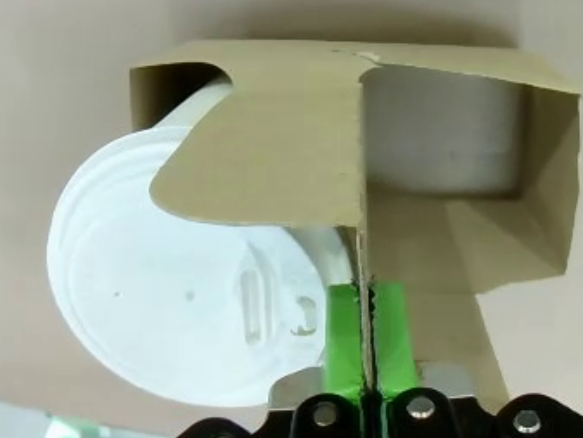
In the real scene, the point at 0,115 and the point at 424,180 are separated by 11 in, point to point.
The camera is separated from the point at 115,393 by 18 in.
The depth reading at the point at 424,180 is 14 in.
